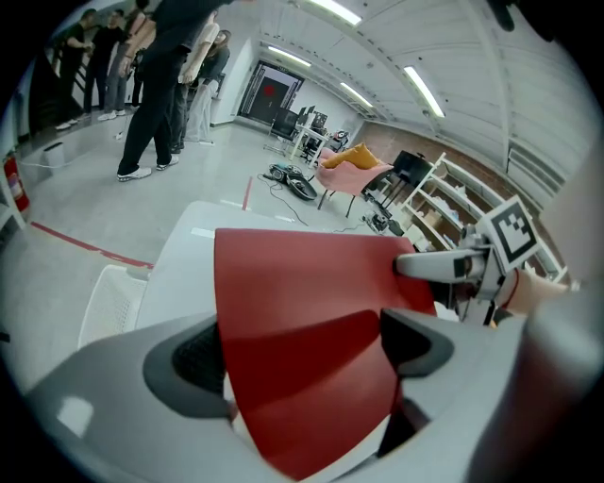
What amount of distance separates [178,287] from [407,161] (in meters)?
4.367

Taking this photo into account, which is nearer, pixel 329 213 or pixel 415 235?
pixel 329 213

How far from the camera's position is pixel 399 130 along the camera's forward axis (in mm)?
3457

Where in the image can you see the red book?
[303, 282]

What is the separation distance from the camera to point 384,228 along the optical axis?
2102 millimetres

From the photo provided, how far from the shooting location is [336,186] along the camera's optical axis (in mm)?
1509

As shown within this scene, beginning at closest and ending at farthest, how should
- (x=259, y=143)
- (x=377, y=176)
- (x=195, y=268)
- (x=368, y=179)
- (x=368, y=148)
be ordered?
(x=195, y=268)
(x=368, y=179)
(x=259, y=143)
(x=377, y=176)
(x=368, y=148)

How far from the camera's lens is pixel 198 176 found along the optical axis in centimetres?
100.0

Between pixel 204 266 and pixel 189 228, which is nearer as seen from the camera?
pixel 204 266

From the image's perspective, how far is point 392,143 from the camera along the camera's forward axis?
3.704 meters

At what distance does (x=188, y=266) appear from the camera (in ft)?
0.572

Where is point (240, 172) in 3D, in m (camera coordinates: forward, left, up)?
(1.397, 0.724, 0.755)

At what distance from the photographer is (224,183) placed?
3.635 feet

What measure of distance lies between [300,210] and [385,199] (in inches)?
128.20

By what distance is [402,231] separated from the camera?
264.5 cm

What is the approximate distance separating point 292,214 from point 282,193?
0.367m

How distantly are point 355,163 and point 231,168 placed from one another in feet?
4.353

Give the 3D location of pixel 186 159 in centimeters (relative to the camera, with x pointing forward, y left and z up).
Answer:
(108.9, 123.0, 83.3)
